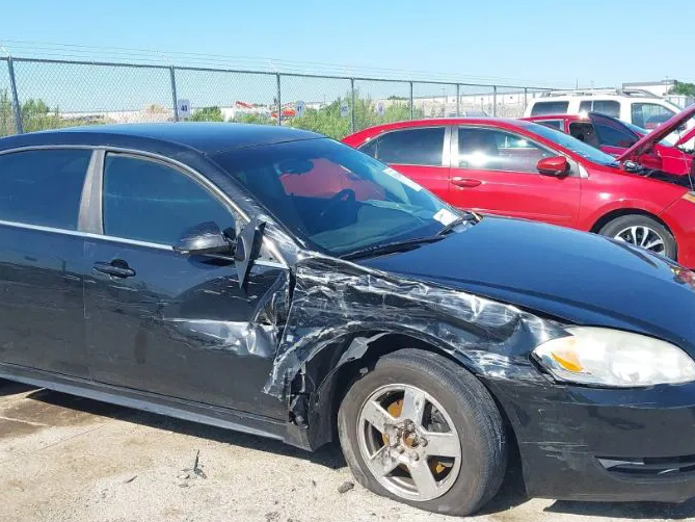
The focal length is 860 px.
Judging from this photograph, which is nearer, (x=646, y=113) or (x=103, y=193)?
(x=103, y=193)

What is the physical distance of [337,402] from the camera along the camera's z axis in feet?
12.4

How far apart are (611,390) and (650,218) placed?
4901 mm

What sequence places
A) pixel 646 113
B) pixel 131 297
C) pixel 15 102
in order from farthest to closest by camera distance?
1. pixel 646 113
2. pixel 15 102
3. pixel 131 297

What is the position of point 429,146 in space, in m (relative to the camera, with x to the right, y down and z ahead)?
(0.84, -1.18, 8.95)

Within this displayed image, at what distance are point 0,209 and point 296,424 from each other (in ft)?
6.95

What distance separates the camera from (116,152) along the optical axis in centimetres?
431

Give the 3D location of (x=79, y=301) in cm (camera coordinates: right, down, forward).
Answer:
(-132, 20, 417)

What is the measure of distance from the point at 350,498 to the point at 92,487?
116 centimetres

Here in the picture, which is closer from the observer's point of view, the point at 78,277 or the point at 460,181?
the point at 78,277

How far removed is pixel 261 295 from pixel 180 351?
0.50 m

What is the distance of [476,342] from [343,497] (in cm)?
94

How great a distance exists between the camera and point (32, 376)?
4.49 m

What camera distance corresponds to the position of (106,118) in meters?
14.6

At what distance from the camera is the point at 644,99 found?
18.5 meters

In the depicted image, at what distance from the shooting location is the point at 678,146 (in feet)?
24.0

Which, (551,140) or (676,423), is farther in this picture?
(551,140)

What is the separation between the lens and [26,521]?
3.52m

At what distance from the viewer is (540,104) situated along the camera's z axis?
61.9ft

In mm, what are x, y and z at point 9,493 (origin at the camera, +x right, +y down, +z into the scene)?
(-1503, 1035, 3773)

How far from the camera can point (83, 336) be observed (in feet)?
13.8

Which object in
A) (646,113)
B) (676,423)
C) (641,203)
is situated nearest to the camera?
(676,423)

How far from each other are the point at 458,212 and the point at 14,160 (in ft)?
8.21
